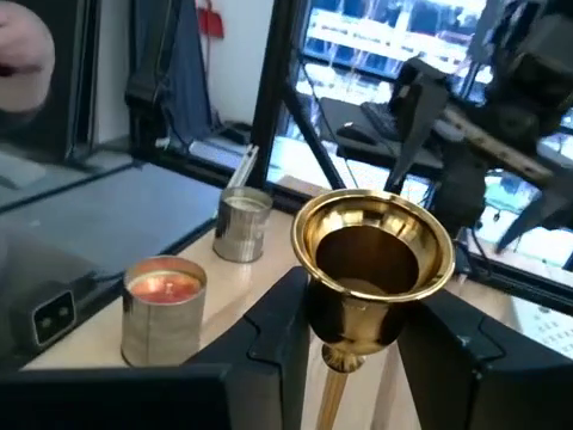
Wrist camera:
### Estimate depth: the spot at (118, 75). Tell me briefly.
Along the camera's viewing axis, the spot at (118, 75) is 290.9 cm out.

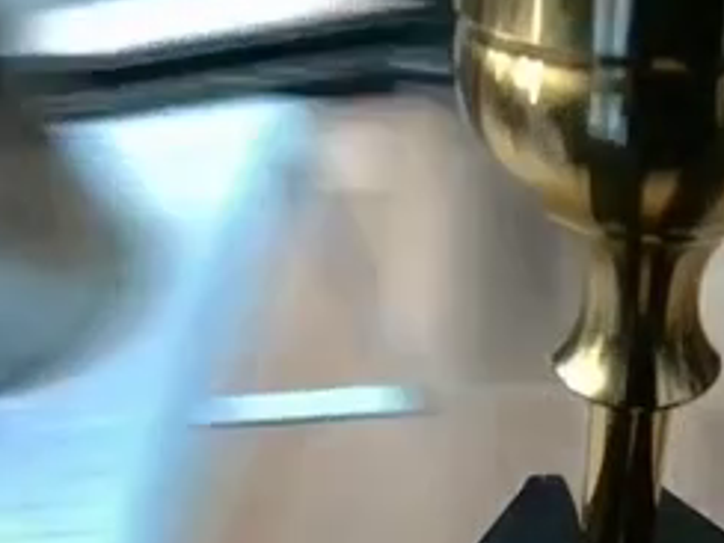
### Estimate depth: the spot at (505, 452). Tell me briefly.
Along the camera's viewing axis, the spot at (505, 452) is 39.6 cm out.

